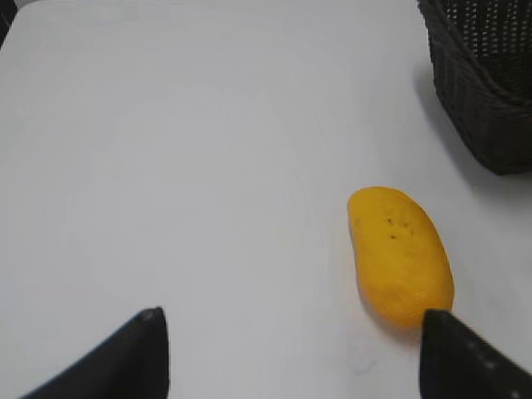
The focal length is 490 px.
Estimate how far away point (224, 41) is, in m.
0.555
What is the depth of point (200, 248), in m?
0.380
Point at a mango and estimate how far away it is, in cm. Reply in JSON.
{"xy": [399, 254], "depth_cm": 32.2}
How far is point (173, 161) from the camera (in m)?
0.439
